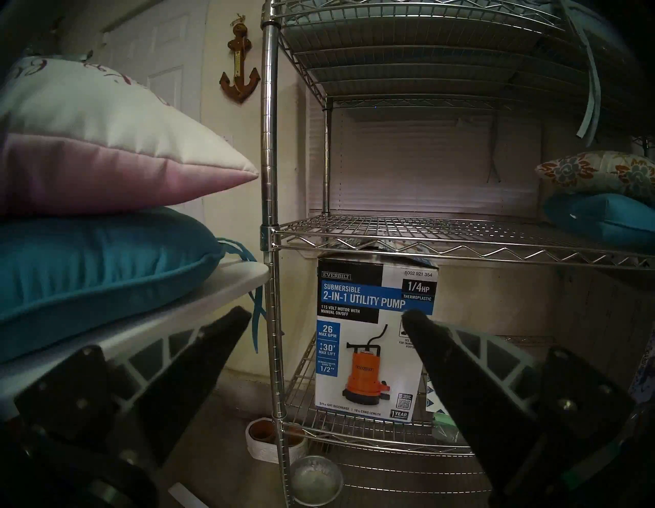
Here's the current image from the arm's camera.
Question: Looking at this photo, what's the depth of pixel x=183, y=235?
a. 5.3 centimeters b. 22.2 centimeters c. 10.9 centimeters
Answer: b

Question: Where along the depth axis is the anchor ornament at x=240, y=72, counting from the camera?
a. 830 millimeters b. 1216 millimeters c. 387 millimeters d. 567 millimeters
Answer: a

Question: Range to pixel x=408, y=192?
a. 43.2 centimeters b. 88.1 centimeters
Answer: b

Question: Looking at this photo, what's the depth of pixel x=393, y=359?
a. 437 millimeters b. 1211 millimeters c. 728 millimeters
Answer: a

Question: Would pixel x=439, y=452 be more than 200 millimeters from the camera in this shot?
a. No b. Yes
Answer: b

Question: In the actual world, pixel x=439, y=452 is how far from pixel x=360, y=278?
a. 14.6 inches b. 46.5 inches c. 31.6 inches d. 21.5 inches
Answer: a

